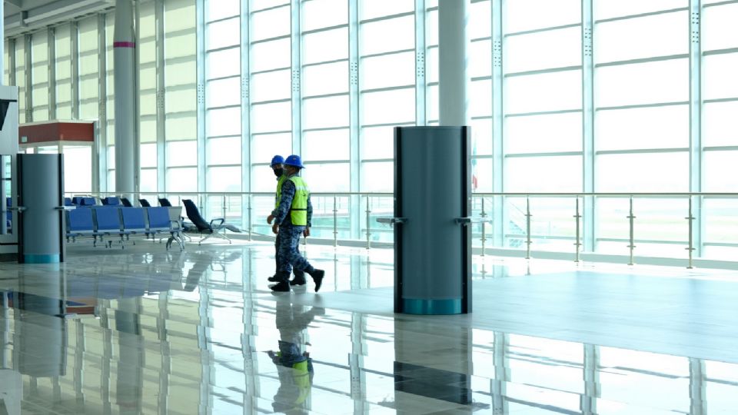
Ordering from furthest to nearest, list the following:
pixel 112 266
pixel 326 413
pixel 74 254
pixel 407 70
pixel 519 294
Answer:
pixel 407 70 → pixel 74 254 → pixel 112 266 → pixel 519 294 → pixel 326 413

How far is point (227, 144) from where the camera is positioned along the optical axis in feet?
96.0

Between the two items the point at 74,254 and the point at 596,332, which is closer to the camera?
the point at 596,332

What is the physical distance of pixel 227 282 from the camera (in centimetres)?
1204

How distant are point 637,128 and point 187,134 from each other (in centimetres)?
1587

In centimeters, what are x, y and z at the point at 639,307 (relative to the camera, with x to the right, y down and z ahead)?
(263, 97, 920)

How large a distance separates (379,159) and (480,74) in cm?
384

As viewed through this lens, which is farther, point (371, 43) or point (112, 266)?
point (371, 43)

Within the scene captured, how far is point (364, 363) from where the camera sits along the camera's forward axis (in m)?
6.16

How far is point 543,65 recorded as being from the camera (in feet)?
67.5

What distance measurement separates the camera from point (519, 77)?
831 inches

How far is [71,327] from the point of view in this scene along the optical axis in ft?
26.0

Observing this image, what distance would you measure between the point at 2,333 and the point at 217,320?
1774 mm

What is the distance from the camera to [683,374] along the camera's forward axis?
575cm

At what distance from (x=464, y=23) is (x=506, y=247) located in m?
4.72

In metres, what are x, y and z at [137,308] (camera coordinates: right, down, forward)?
(-2.28, 0.99, 9.30)

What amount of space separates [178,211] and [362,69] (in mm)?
6219

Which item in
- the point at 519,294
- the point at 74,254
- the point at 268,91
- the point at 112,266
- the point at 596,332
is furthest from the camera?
the point at 268,91

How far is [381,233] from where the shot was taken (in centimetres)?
2122

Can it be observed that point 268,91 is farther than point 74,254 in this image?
Yes

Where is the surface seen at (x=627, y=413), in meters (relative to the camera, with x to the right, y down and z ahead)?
(1.28, 1.02, 4.68)

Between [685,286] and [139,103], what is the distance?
24.7 metres

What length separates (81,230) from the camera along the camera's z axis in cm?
1852
